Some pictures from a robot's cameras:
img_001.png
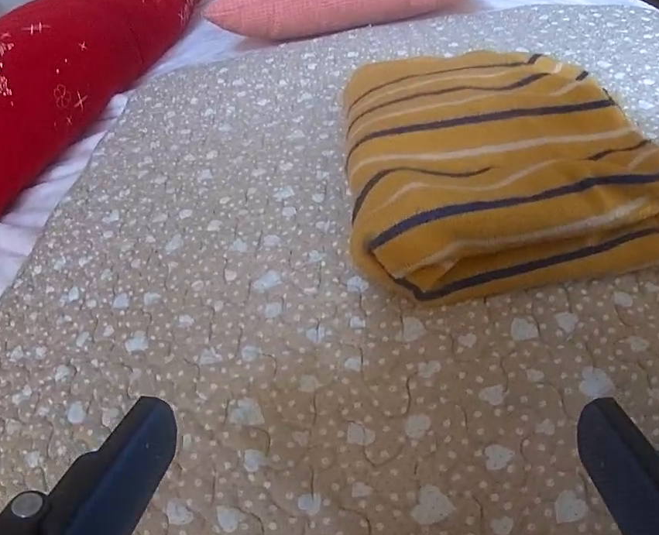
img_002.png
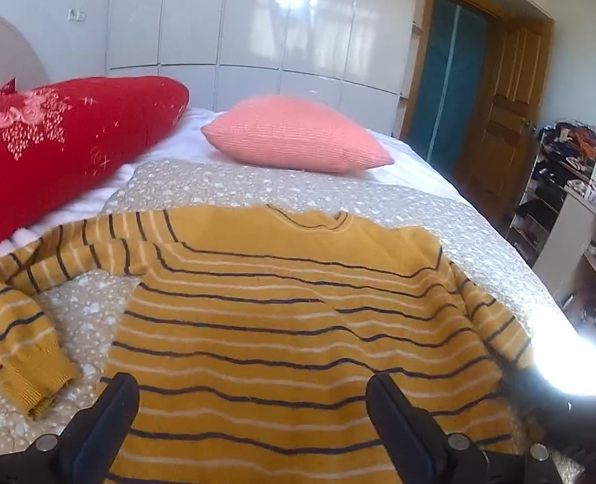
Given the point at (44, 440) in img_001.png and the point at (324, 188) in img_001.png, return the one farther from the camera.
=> Of the point at (44, 440) in img_001.png and the point at (324, 188) in img_001.png, the one with the larger depth is the point at (324, 188) in img_001.png.
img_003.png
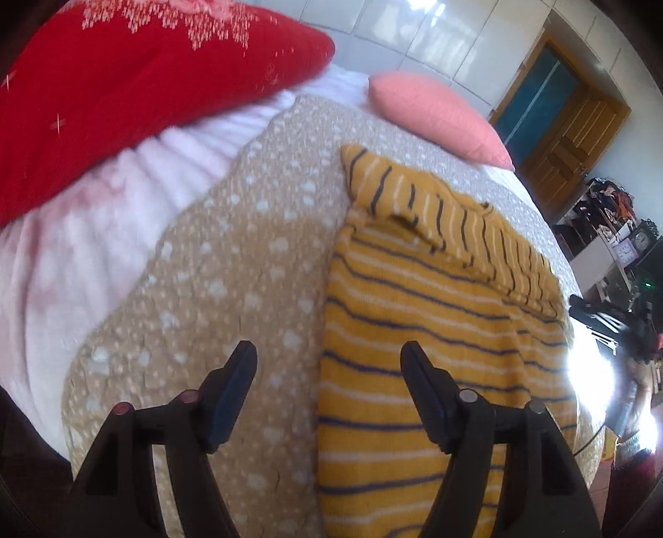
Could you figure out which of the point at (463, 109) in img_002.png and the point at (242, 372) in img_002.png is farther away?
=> Between the point at (242, 372) in img_002.png and the point at (463, 109) in img_002.png, the one that lies farther from the camera is the point at (463, 109) in img_002.png.
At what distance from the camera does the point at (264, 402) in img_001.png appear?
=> The range from the camera to the point at (264, 402) in img_001.png is 23.8 cm.
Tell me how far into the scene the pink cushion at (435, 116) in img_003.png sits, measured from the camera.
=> From where the picture was taken, the pink cushion at (435, 116) in img_003.png is about 45.8 cm away.
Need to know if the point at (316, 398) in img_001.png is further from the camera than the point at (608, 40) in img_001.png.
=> no
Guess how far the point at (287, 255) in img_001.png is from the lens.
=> The distance between the lens and the point at (287, 255) in img_001.png is 31.8 cm.
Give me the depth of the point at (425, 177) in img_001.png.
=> The point at (425, 177) in img_001.png lies at roughly 24.5 cm from the camera.
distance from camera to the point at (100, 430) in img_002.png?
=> As far as I can tell, the point at (100, 430) in img_002.png is 6.1 cm from the camera.
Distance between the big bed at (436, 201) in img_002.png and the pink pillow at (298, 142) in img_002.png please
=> The real-world distance between the big bed at (436, 201) in img_002.png and the pink pillow at (298, 142) in img_002.png is approximately 36.8 cm.
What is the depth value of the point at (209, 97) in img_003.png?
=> From where the picture was taken, the point at (209, 97) in img_003.png is about 25.5 cm away.
